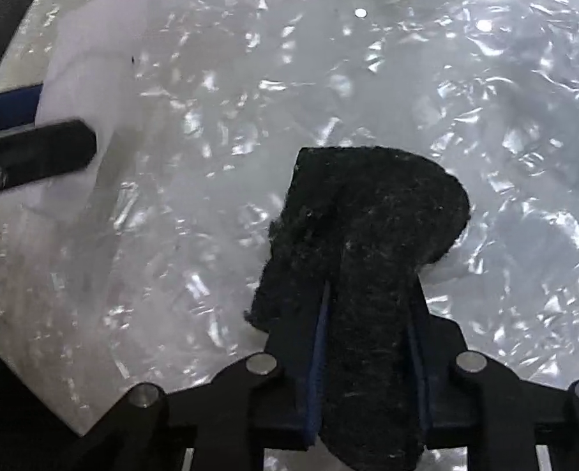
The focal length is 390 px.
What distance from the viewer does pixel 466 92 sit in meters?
0.118

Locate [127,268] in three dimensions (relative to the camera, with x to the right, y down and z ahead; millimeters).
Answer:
(-69, 15, 156)

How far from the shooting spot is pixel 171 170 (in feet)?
0.508

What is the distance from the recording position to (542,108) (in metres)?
0.108

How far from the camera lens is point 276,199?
0.447 ft

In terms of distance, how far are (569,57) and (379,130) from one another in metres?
0.079

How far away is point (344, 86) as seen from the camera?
0.440 ft

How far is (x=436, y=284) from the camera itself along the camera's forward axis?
114 millimetres

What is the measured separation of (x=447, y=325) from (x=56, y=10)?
1.063 feet

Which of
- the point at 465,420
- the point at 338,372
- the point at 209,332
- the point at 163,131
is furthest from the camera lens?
the point at 163,131

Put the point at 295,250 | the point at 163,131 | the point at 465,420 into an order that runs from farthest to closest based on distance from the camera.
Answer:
the point at 163,131
the point at 295,250
the point at 465,420

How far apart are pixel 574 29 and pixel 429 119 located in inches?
2.92

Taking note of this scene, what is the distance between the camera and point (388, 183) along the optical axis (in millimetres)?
104

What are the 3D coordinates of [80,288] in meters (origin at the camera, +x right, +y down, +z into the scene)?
(-0.100, 0.027, 0.165)

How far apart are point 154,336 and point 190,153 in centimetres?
7.4

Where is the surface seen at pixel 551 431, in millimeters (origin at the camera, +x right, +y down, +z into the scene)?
(49, 41, 58)

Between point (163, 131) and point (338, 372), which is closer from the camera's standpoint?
point (338, 372)

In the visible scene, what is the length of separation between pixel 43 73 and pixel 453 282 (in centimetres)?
27.0

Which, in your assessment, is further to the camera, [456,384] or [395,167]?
[395,167]

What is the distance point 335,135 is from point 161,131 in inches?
3.08

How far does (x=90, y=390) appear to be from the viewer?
15.7 centimetres

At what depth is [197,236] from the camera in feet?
0.478

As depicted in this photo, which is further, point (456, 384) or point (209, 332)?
point (209, 332)
